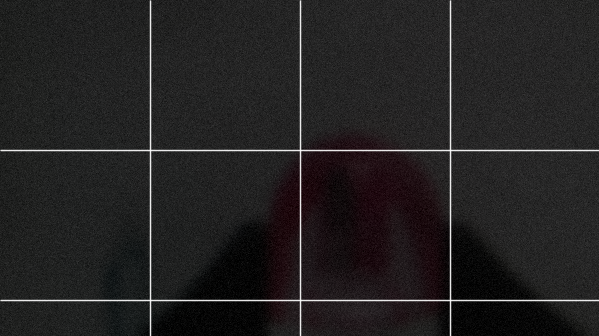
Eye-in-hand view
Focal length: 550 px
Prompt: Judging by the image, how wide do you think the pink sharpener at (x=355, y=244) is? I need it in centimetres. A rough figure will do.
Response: 4 cm.

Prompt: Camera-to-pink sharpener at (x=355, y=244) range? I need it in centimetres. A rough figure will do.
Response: 12 cm.

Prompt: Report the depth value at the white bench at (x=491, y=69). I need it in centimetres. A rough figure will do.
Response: 25 cm.

